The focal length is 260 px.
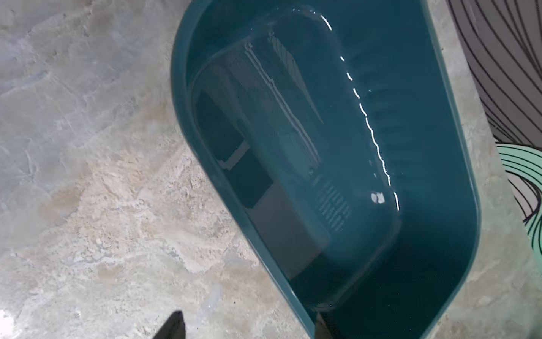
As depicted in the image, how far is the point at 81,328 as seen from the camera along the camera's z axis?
140 millimetres

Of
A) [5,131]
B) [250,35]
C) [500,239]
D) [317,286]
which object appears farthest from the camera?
[500,239]

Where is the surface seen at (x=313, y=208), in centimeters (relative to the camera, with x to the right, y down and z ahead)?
(3.4, 3.1, 21.4)

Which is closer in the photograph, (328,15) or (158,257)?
(158,257)

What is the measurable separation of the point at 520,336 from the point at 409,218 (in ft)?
1.214

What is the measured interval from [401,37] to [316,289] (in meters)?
0.187

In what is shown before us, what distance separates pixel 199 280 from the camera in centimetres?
17.3

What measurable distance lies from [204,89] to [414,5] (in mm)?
132

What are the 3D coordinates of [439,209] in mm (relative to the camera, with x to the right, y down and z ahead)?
(138, 32, 223)

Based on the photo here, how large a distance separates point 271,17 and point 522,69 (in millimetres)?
301

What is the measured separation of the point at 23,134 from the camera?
12.2cm

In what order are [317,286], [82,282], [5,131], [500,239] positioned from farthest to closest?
[500,239]
[317,286]
[82,282]
[5,131]

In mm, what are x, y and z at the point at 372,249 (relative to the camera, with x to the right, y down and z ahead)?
(93, 70, 246)

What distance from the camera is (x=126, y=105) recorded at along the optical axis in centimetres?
14.4

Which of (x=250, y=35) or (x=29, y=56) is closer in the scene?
(x=29, y=56)

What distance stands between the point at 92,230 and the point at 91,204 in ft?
0.047

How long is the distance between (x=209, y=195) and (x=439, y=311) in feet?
0.598

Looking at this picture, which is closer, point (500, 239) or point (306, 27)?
point (306, 27)

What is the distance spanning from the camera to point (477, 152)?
1.076 ft

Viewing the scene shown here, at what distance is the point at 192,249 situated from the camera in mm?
169

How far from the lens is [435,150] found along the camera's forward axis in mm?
202

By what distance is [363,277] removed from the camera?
23.6 centimetres

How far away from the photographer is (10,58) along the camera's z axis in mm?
118
